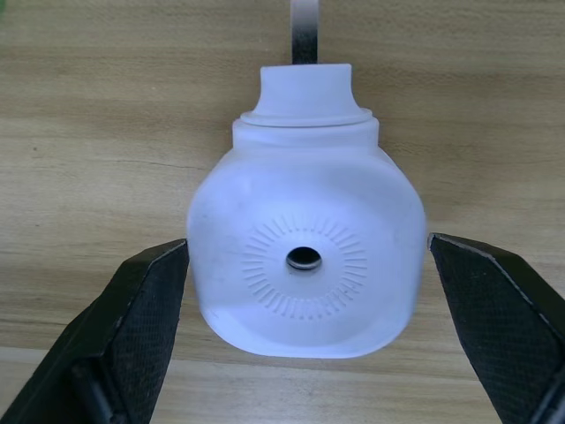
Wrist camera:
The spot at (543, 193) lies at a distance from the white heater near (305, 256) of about 3 inches.
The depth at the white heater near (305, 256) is 4 inches.
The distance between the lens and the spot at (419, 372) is 5 inches.
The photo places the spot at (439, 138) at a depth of 4 inches.
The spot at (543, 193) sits 4 inches from the camera.
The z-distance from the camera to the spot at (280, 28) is 4 inches.
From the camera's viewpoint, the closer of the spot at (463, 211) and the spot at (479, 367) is the spot at (479, 367).
